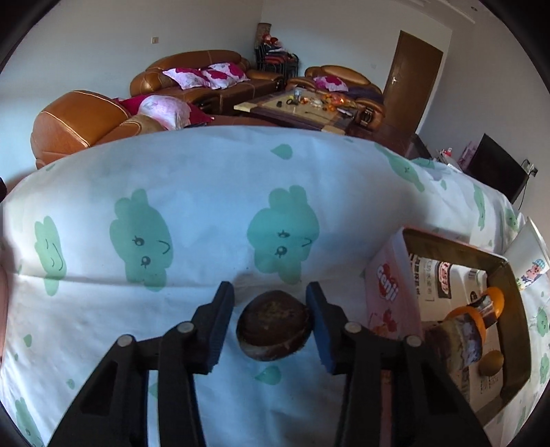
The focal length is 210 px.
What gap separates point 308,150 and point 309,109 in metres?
1.610

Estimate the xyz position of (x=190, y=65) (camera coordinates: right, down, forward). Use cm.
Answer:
(-90.9, -197.2, 171.8)

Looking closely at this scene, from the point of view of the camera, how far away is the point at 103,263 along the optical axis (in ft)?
0.371

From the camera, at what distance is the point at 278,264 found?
5.40 inches

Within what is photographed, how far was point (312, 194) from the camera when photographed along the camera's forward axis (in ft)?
0.420

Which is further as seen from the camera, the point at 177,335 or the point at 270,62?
the point at 270,62

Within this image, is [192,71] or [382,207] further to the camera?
[192,71]

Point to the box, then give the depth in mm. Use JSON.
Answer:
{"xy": [385, 292], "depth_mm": 111}

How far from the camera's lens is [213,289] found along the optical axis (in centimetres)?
12.5

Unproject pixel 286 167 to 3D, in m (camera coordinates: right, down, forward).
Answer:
(0.011, -0.042, 0.125)

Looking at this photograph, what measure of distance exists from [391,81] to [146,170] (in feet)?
14.637

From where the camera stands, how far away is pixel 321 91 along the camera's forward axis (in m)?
2.479

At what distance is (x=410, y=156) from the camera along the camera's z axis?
2470 millimetres

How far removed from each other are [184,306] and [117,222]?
6.8 cm

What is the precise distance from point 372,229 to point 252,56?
4.193m

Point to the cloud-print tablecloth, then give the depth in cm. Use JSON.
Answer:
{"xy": [193, 220], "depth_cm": 11.8}

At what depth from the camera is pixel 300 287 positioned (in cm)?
13.4

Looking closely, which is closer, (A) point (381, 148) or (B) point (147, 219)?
(B) point (147, 219)

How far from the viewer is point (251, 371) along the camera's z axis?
0.318 ft
